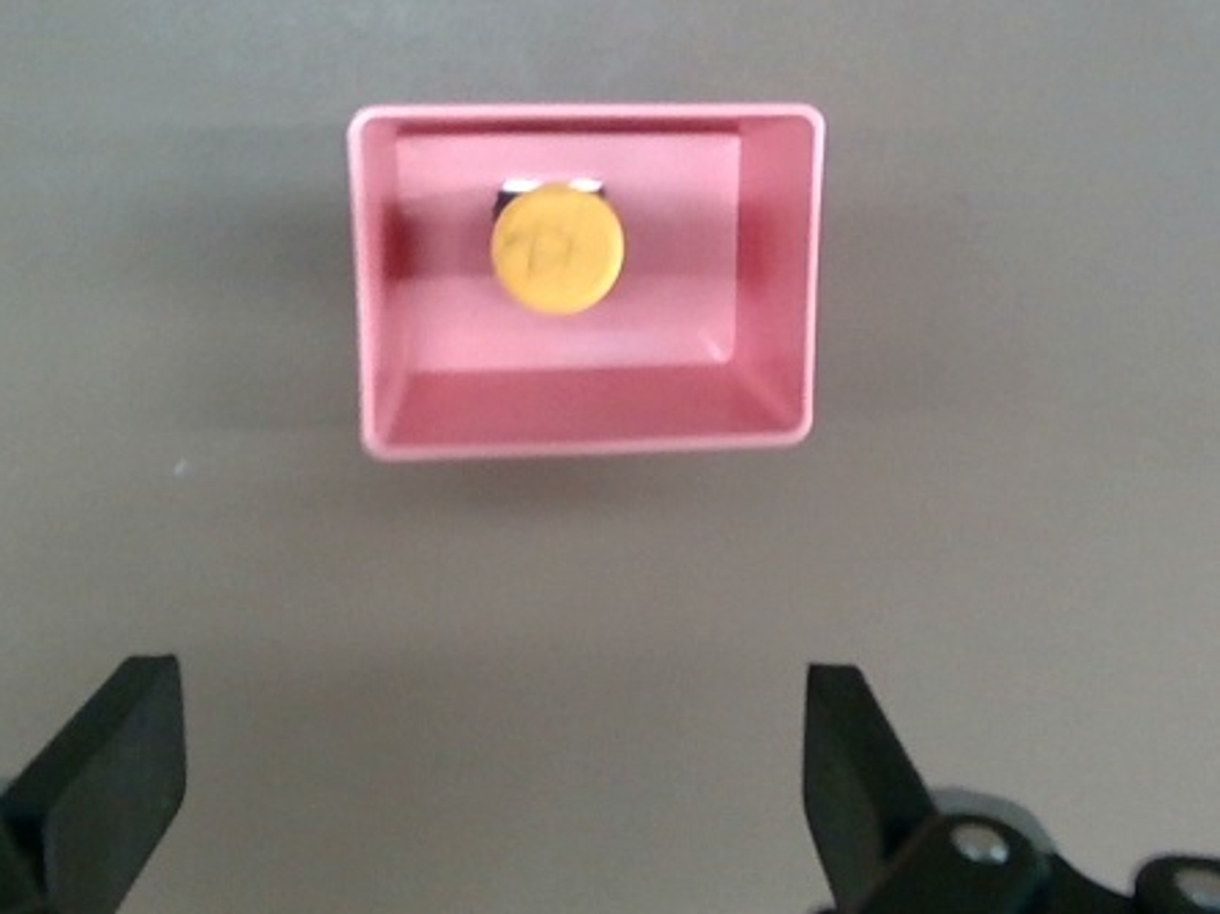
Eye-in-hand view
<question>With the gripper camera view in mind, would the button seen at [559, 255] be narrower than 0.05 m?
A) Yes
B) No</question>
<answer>A</answer>
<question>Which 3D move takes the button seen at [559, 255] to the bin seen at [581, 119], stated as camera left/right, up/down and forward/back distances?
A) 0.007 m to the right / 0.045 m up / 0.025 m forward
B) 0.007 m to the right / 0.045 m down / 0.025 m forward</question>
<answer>A</answer>
